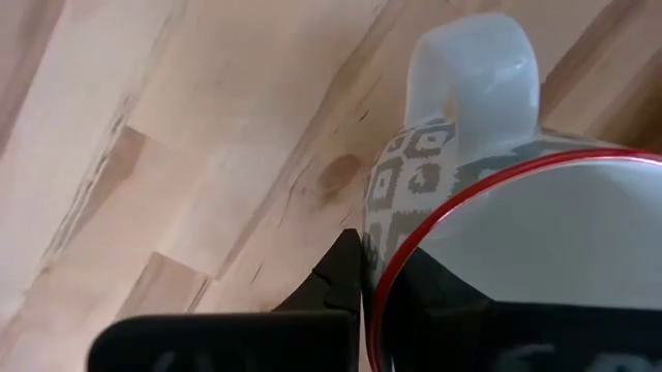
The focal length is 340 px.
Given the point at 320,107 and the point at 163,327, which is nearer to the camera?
the point at 163,327

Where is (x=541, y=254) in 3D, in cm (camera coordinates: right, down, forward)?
(6.5, 2.1, 10.6)

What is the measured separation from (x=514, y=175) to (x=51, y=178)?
22.2 cm

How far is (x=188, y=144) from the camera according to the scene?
0.181 m

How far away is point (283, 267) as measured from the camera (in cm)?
21.5

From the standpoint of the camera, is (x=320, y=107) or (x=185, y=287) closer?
(x=320, y=107)

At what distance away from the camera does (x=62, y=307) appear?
209 millimetres

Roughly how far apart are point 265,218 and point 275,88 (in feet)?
0.249

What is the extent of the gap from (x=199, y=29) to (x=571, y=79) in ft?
0.668

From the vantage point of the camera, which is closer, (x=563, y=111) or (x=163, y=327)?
(x=163, y=327)

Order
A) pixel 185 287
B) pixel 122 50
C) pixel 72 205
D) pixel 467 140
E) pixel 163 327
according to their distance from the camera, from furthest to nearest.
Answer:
pixel 185 287, pixel 72 205, pixel 122 50, pixel 467 140, pixel 163 327

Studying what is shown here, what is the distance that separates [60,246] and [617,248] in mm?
264

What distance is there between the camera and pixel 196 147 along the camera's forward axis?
0.598 feet

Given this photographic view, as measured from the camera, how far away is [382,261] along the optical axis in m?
0.084

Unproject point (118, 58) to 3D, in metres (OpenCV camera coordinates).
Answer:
(-0.107, -0.063, 0.163)

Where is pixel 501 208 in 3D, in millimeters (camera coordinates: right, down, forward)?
(52, 7, 105)

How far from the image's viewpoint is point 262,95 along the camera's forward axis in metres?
0.176

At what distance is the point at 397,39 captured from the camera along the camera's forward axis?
0.568ft

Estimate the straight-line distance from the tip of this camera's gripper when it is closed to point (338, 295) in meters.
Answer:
0.046

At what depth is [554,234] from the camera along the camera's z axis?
104 mm

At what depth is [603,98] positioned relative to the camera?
196mm

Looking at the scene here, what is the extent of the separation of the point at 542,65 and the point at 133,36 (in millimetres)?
214

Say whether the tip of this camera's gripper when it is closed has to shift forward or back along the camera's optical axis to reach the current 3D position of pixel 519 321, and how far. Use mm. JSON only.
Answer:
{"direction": "back", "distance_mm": 74}

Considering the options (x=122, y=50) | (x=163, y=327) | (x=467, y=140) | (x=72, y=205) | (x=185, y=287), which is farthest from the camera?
(x=185, y=287)

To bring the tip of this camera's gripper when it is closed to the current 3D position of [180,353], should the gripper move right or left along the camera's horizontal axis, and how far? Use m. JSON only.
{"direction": "left", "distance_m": 0.027}

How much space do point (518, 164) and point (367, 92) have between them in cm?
12.3

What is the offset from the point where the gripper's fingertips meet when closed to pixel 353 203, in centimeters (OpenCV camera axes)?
(-0.1, -0.9, 9.5)
